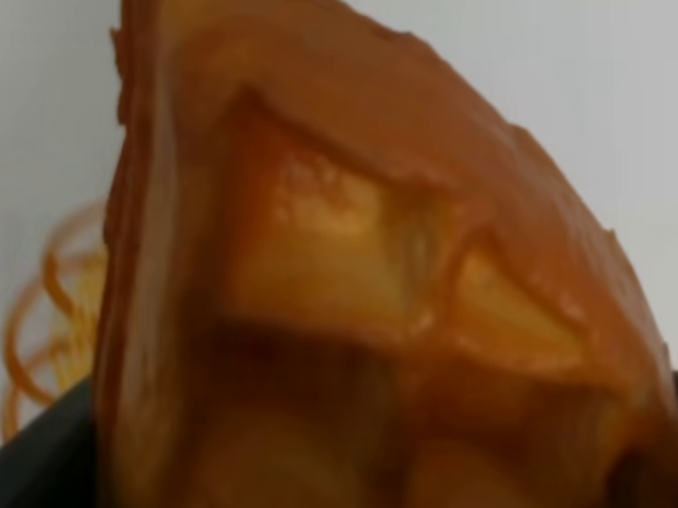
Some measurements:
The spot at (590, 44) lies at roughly 28.0cm from the camera.
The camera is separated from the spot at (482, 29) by 28.3cm.
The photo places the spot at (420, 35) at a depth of 28.3cm.
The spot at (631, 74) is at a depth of 27.7cm.
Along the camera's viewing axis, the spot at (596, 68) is 27.8cm out.
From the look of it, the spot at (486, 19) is 28.3cm from the camera.
